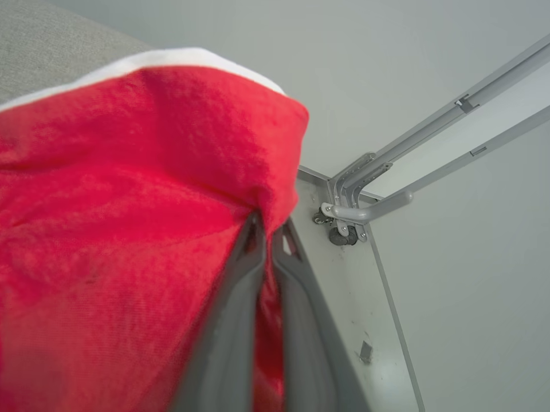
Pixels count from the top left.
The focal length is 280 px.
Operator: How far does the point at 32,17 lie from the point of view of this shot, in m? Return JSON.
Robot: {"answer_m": 0.231}
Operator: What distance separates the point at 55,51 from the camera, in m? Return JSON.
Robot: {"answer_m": 0.227}
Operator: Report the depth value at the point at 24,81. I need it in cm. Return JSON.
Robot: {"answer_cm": 19.6}
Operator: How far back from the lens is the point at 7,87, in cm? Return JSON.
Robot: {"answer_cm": 18.6}
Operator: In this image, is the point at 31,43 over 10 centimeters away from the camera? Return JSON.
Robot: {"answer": true}
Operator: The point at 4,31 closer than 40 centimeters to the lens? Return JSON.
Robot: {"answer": true}
